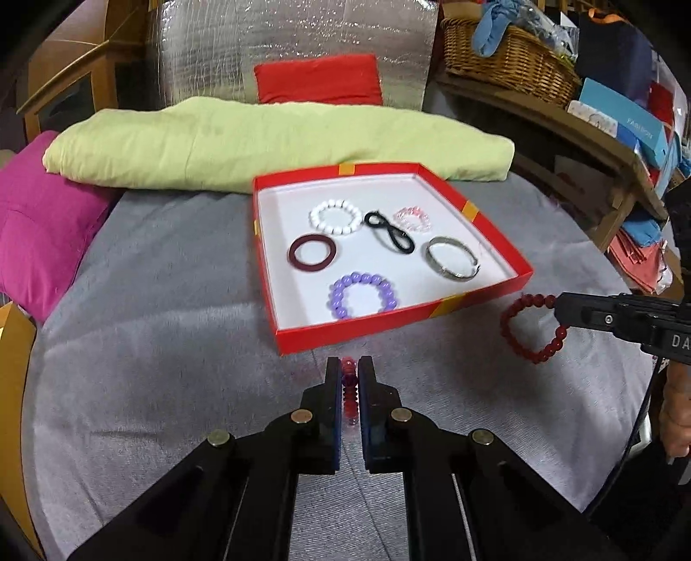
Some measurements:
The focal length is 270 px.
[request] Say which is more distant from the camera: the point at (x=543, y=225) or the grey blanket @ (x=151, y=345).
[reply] the point at (x=543, y=225)
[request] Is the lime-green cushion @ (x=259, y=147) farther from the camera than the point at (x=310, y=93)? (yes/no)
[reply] no
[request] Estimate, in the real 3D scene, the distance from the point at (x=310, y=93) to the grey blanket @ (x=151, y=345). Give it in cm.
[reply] 82.3 centimetres
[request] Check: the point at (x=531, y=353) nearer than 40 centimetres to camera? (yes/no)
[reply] yes
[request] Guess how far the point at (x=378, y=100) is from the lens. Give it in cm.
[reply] 70.0 centimetres
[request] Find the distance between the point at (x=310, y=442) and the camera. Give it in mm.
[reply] 73 millimetres
